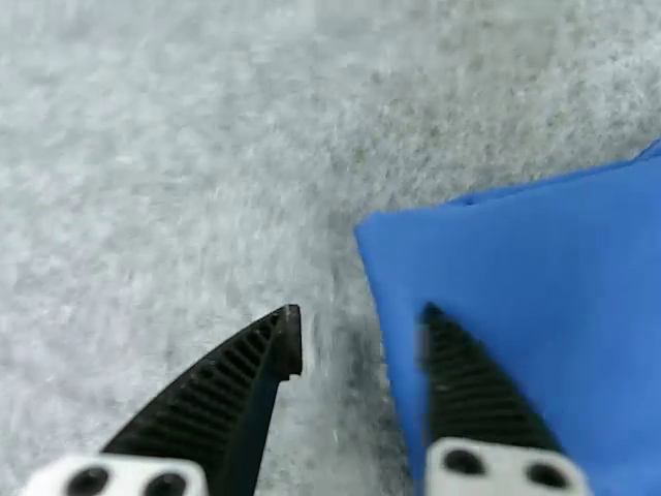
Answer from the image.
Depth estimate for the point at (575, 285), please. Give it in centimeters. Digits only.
12.5
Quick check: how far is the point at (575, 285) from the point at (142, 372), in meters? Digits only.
0.133
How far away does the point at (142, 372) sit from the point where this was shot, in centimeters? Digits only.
15.5
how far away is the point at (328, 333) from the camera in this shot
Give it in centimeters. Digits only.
15.7
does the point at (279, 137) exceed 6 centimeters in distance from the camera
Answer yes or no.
Yes.
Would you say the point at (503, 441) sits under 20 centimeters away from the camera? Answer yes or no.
Yes.
